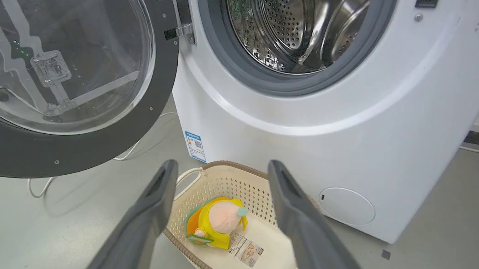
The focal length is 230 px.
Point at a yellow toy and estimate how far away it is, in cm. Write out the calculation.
Position in the image: (214, 219)
Edge pixels: (212, 246), (221, 197)
Span in the image = sqrt((221 - 212)^2 + (246 - 197)^2) = 50 px
Physical span: about 10.3 cm
Distance from the camera = focal length * physical span / span in the image = 230 * 10.3 / 50 = 47.4 cm
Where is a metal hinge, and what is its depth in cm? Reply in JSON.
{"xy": [186, 28], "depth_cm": 49.4}
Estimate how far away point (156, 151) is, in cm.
91.0
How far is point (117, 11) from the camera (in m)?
0.39
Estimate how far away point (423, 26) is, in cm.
26.9
